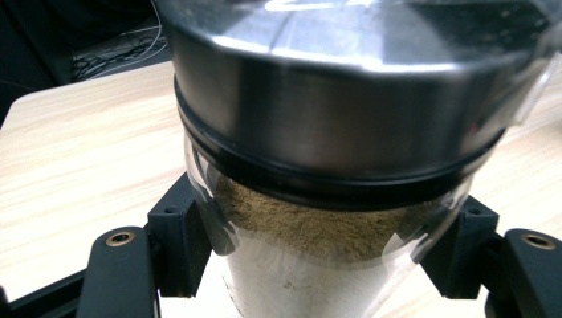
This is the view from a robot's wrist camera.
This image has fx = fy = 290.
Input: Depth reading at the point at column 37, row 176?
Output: In camera coordinates, the point at column 37, row 176 has a depth of 33.0 centimetres.
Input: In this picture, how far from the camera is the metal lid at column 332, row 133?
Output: The metal lid at column 332, row 133 sits 4.3 centimetres from the camera.
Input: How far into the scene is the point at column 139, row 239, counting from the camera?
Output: The camera is separated from the point at column 139, row 239 by 6.7 centimetres.
